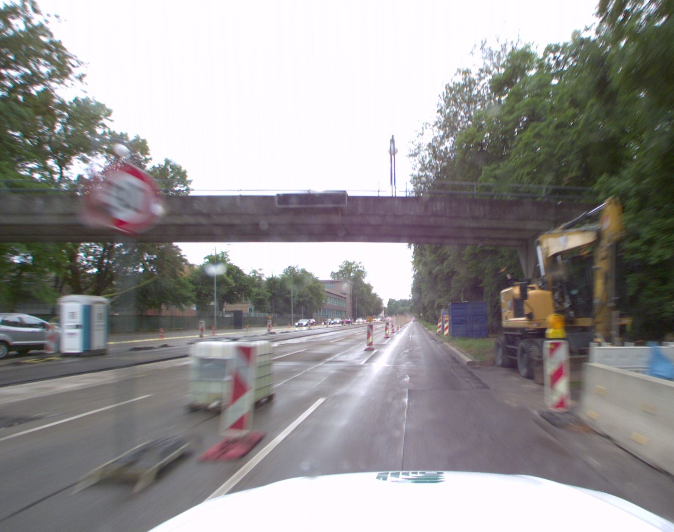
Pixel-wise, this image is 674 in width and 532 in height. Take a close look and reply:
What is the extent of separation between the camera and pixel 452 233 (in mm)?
15435

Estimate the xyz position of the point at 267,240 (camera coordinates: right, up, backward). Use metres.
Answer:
(-2.71, 0.98, -18.37)

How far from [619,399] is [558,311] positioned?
6280mm

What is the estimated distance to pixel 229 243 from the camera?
1957 cm

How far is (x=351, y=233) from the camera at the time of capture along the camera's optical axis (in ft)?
54.5

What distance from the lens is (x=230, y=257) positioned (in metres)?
63.9

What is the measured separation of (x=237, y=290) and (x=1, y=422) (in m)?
57.3

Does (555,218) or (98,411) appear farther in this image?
(555,218)

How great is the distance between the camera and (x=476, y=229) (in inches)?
574

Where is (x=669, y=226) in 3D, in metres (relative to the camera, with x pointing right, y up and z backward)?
(9.94, 1.24, -11.01)

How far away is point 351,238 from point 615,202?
10.6m

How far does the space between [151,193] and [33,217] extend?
50.3 ft

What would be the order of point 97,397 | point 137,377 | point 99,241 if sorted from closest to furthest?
point 97,397
point 137,377
point 99,241

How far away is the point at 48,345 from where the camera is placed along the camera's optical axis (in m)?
17.1

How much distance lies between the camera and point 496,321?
2929 cm

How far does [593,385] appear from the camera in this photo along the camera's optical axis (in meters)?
5.18

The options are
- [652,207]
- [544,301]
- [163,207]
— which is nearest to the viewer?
[163,207]

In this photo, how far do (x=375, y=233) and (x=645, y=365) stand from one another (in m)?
11.4

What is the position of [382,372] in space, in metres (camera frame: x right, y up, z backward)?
(1.37, -3.05, -11.60)

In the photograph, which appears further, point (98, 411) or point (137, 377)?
point (137, 377)

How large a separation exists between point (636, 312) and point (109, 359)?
18411mm

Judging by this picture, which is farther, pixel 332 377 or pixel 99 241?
pixel 99 241

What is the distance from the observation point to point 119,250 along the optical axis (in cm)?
4690
